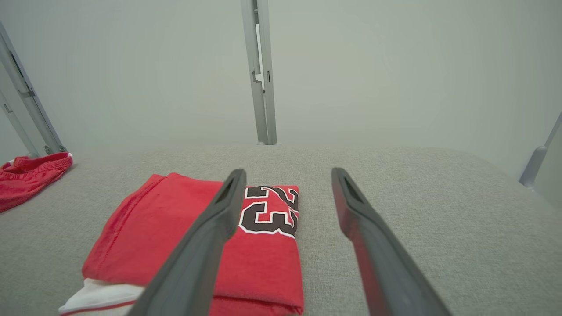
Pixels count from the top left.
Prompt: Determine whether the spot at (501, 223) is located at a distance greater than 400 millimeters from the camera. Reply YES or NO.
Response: NO.

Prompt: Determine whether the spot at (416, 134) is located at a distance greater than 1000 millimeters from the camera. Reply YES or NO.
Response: NO.

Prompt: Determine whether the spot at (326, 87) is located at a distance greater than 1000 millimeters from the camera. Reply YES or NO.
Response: NO.

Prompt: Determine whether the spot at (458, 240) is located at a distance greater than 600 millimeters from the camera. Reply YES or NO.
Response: NO.

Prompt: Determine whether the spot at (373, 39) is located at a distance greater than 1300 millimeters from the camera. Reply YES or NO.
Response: NO.

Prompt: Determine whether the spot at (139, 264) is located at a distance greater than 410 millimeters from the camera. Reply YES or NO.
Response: NO.

